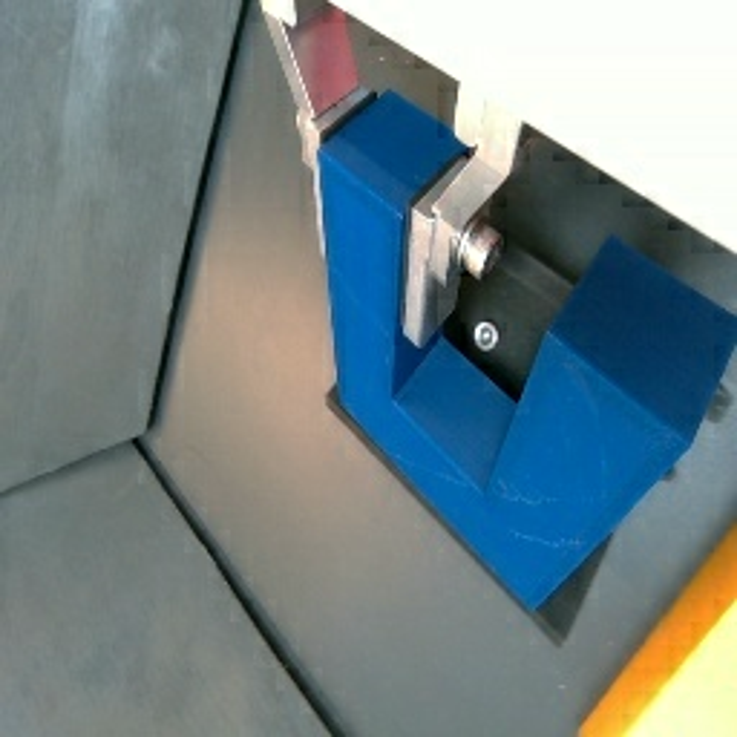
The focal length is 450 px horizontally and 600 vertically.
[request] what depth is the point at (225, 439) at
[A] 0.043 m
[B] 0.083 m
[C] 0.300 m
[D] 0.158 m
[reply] [C] 0.300 m
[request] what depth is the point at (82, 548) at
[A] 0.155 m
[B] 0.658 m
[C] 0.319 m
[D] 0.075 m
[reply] [C] 0.319 m
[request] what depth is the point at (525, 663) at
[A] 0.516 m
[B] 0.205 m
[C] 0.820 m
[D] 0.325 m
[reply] [B] 0.205 m
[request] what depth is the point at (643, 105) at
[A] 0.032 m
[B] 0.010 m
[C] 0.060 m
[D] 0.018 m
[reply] [C] 0.060 m
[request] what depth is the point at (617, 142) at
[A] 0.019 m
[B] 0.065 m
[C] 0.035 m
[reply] [B] 0.065 m
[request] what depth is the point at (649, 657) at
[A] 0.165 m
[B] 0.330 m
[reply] [A] 0.165 m
